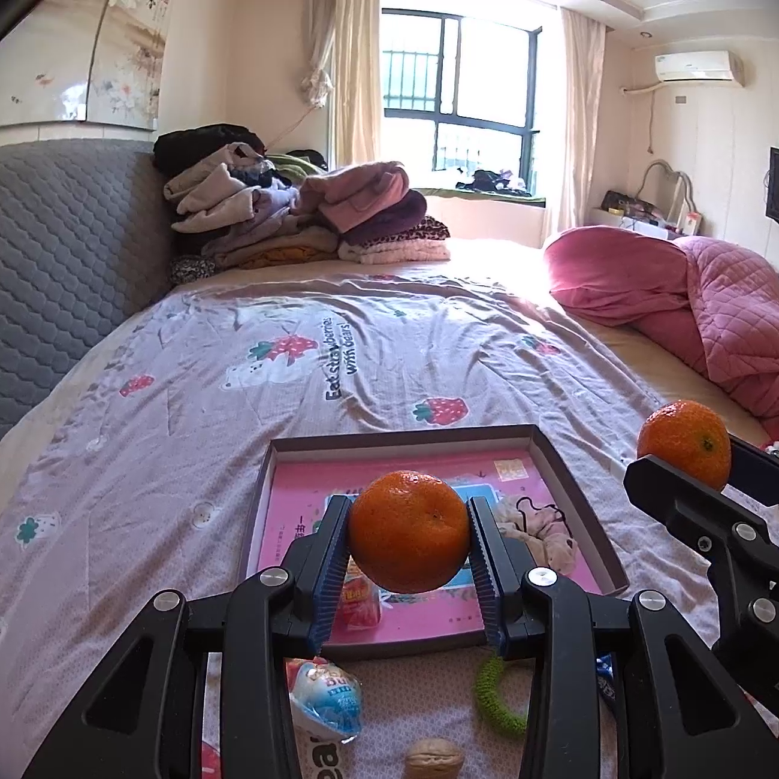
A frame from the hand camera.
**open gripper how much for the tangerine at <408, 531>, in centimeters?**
3.6 cm

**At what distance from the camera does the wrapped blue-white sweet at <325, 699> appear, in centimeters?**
15.7 cm

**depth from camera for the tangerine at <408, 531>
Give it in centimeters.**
9.7 cm

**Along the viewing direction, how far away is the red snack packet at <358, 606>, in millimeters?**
227 mm

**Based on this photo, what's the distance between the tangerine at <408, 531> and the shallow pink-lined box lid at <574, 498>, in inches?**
11.3 in

